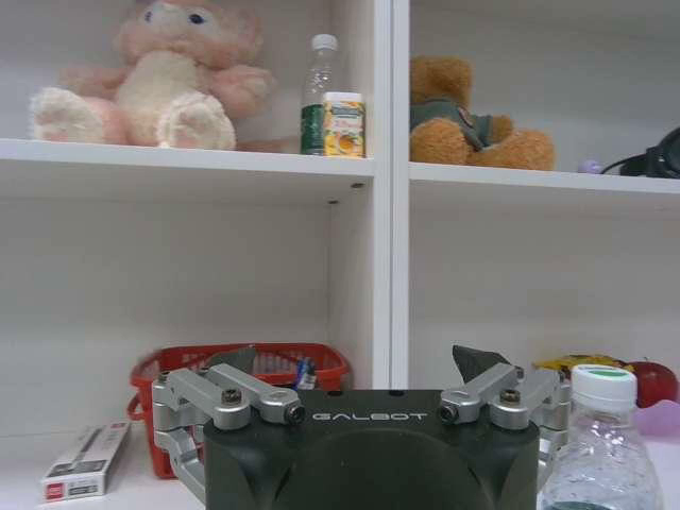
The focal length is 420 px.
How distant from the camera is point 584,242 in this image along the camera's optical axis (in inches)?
29.13

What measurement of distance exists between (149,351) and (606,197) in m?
0.650

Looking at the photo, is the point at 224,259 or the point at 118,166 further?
the point at 224,259

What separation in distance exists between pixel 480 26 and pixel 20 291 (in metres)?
0.817

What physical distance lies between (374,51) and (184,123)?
20.4 centimetres

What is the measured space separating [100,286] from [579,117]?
0.839 m

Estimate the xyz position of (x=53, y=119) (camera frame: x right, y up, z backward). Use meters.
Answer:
(-0.267, 0.131, -0.388)

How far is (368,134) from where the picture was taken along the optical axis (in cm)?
44.2

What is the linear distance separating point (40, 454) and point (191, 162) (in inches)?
16.42

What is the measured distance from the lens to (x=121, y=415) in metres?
0.582

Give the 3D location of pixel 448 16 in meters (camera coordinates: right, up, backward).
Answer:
(0.188, 0.404, -0.689)

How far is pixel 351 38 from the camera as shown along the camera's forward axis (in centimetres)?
51.2

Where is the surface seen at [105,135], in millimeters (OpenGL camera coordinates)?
(-234, 125, -418)

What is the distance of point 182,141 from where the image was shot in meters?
0.398

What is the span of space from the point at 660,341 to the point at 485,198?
0.533m

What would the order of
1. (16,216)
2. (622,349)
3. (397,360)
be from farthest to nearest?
(622,349) → (16,216) → (397,360)

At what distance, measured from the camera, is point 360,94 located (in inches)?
17.62

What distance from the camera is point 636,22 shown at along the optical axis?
0.726 m

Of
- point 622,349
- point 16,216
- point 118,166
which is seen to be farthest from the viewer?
point 622,349

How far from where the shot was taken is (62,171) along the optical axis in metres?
0.396

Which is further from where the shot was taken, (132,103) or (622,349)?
(622,349)

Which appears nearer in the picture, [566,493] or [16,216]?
[566,493]

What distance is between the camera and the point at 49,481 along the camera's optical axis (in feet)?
1.325
